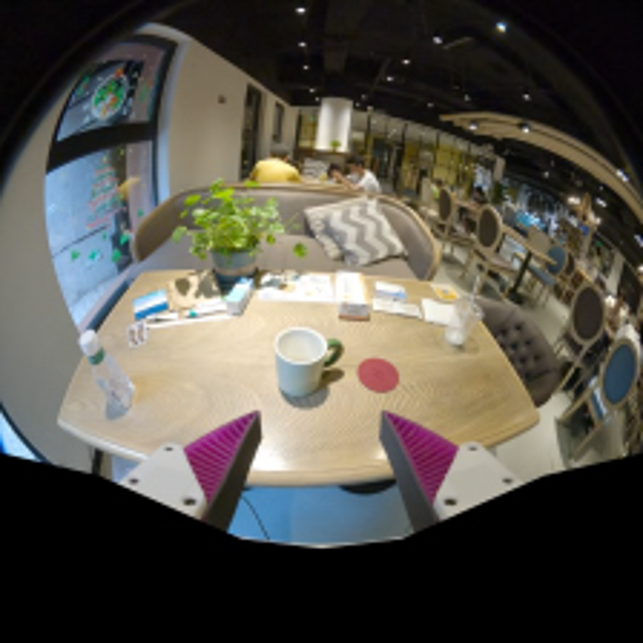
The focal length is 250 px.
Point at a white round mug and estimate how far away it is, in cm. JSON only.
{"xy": [299, 354], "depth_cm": 46.0}
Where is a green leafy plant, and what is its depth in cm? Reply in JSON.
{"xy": [228, 222], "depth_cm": 56.6}
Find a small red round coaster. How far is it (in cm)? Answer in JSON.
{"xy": [380, 377], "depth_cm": 49.7}
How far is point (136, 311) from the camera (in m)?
0.522
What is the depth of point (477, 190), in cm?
321.4
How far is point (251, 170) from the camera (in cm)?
383.6
